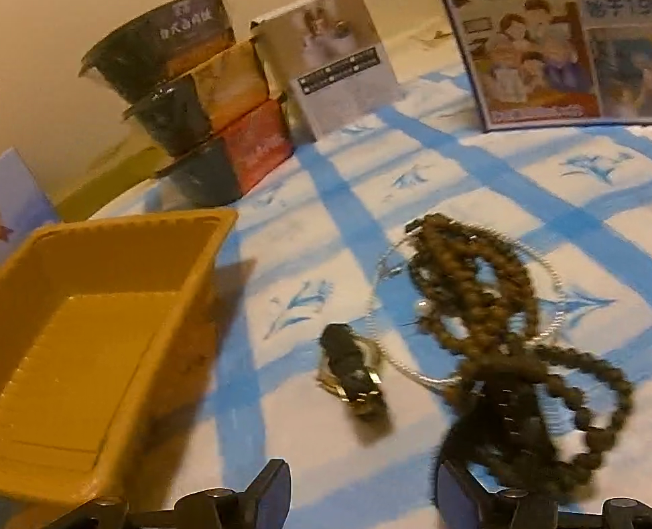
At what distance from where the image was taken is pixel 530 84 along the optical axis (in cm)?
41.0

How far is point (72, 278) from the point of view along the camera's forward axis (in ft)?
1.398

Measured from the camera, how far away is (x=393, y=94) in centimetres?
65.2

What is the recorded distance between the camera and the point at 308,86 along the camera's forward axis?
621mm

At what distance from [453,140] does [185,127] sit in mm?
305

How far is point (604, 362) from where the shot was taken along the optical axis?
7.53 inches

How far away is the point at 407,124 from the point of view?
563 millimetres

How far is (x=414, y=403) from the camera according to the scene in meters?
0.226

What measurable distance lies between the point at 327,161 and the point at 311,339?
30.4 cm

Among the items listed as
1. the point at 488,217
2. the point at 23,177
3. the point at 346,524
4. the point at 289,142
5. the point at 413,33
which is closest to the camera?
the point at 346,524

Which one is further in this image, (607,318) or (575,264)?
(575,264)

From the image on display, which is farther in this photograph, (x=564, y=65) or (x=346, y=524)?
(x=564, y=65)

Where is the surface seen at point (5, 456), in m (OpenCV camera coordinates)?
(-0.235, 0.125, 0.286)

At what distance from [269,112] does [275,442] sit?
0.487 metres

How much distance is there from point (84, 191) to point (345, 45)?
563 mm

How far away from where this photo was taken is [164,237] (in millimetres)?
410

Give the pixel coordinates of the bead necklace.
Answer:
[500,323]

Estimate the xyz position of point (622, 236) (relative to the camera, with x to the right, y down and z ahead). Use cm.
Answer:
(17.2, -2.3, 25.8)
